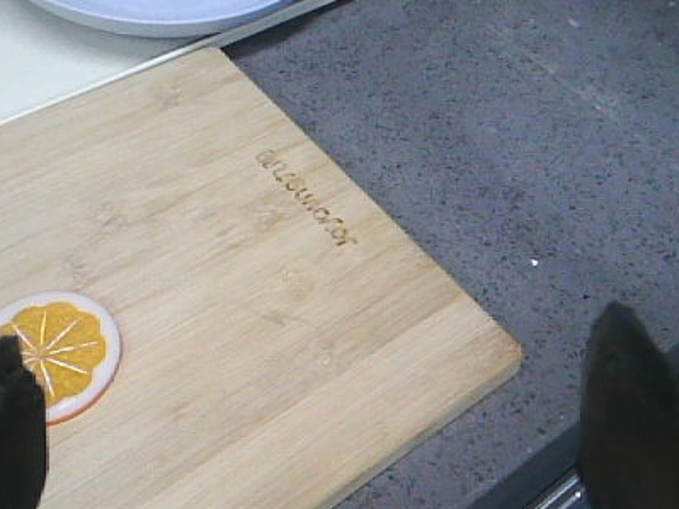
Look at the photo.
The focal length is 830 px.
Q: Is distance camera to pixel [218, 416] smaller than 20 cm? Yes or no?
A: No
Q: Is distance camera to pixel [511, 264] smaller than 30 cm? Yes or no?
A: No
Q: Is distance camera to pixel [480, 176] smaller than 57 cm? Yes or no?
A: Yes
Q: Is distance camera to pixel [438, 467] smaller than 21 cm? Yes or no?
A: No
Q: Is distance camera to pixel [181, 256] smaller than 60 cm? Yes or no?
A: Yes
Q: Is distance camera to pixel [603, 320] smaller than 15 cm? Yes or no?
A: Yes
